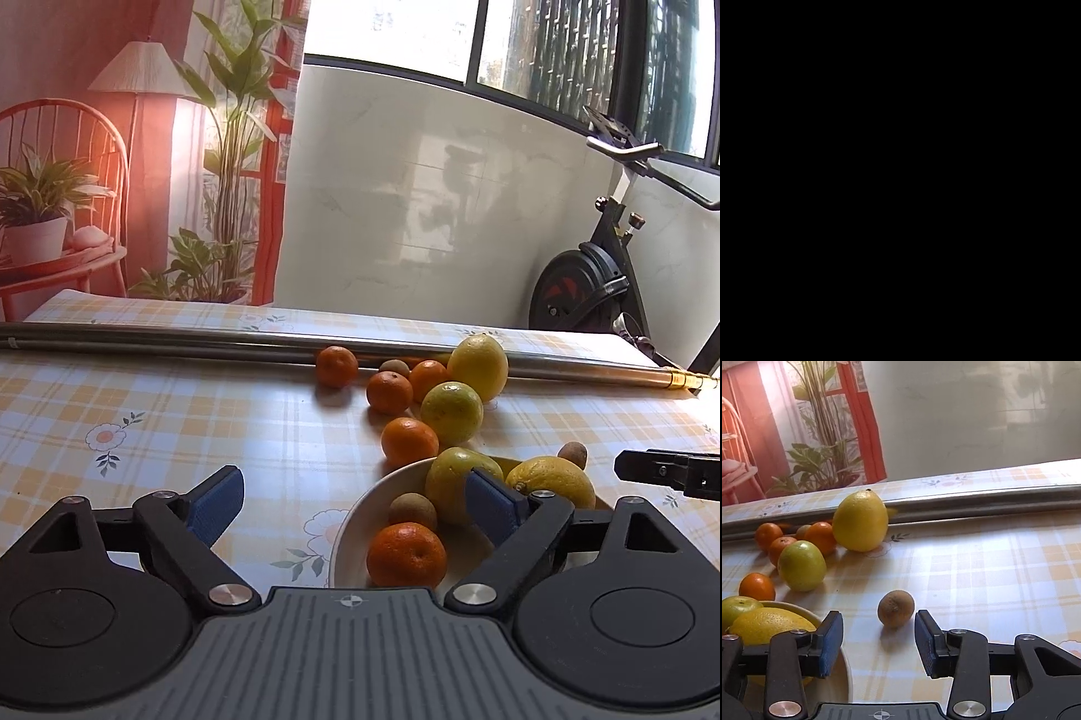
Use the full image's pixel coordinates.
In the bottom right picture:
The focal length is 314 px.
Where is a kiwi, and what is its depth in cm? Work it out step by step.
Location: (895, 608)
Edges: (882, 623), (910, 594)
Size in the image = √((910 - 882)² + (623 - 594)²) = 40 px
True size ≈ 3.0 cm
Depth = focal length × true size / size in the image = 314 × 3.0 / 40 = 23.6 cm
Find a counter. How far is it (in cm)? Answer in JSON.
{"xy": [1039, 586], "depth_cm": 22.4}
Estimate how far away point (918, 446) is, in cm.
136.8
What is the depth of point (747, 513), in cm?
51.5
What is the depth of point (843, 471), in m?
1.161
